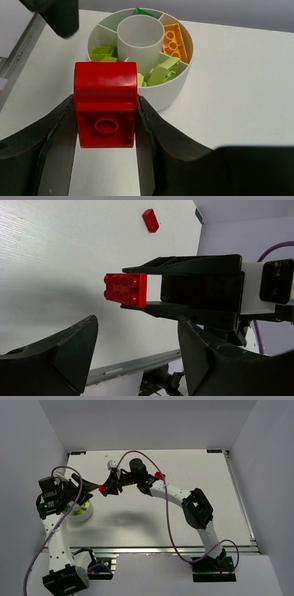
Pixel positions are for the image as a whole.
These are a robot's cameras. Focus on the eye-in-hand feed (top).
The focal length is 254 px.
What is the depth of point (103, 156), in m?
0.353
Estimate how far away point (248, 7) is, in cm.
50.4
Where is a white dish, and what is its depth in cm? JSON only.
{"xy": [172, 88], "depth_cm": 33.0}
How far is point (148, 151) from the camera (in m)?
0.079
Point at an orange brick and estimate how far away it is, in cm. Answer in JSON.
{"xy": [174, 41], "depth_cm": 37.6}
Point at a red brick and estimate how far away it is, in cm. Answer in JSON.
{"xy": [105, 84], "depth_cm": 12.4}
